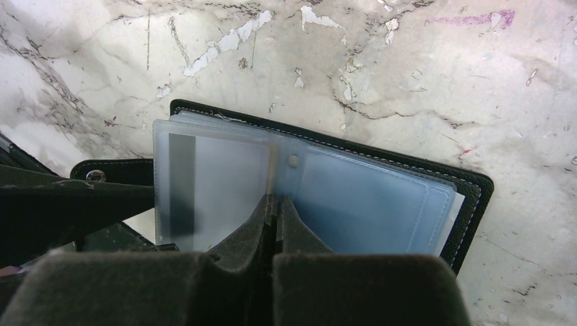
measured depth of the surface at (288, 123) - 14.1 cm
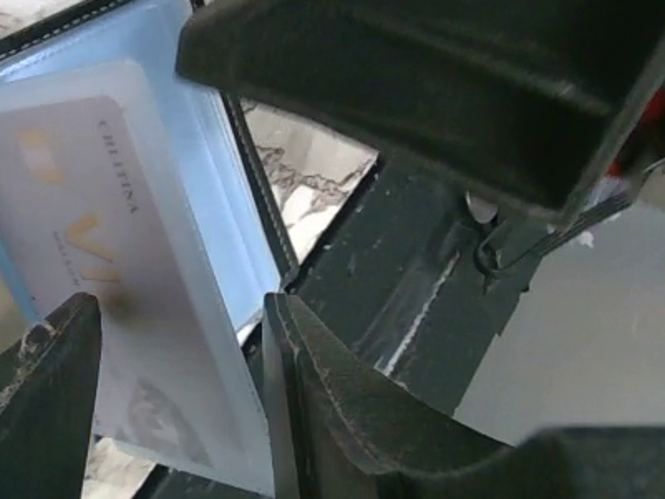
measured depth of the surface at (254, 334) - 23.4 cm
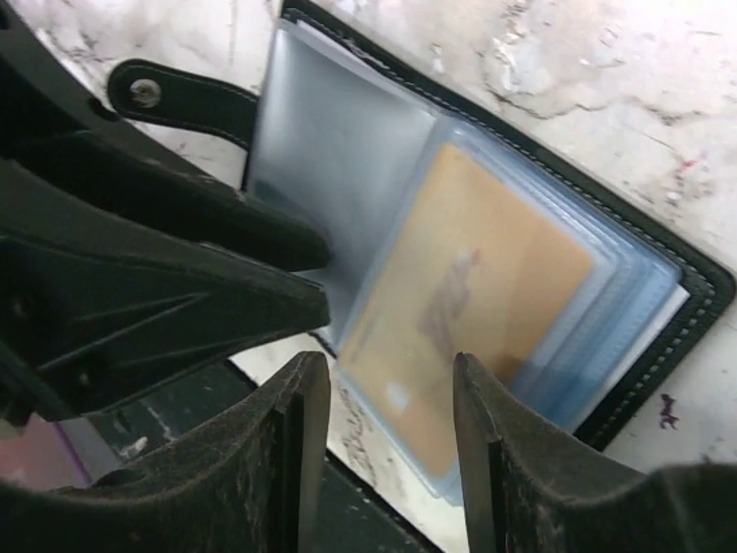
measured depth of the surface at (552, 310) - 14.3 cm
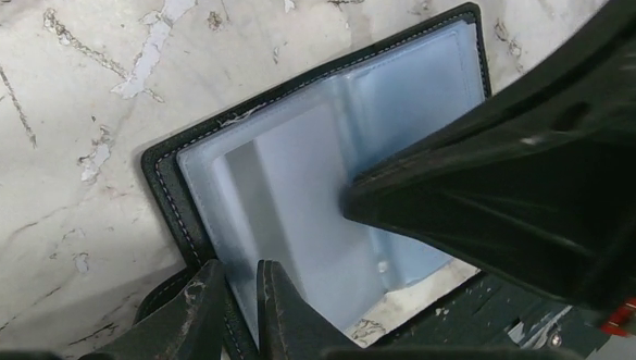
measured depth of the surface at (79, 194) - 12.7 cm
